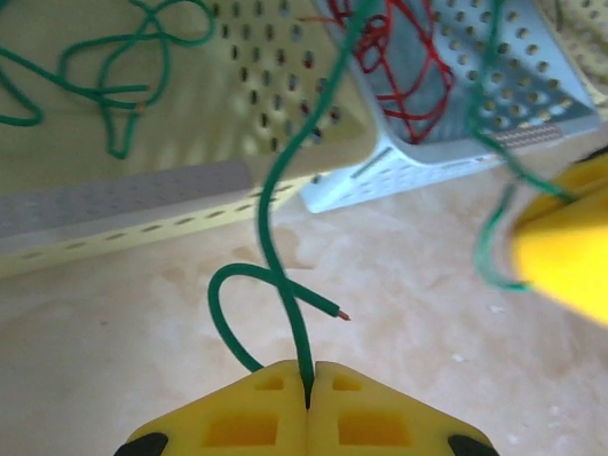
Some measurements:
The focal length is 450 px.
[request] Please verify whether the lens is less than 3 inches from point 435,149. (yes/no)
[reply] No
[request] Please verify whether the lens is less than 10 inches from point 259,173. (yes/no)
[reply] Yes
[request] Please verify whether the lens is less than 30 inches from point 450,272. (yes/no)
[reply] Yes
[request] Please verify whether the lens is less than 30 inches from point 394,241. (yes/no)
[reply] Yes
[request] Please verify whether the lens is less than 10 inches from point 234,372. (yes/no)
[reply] Yes
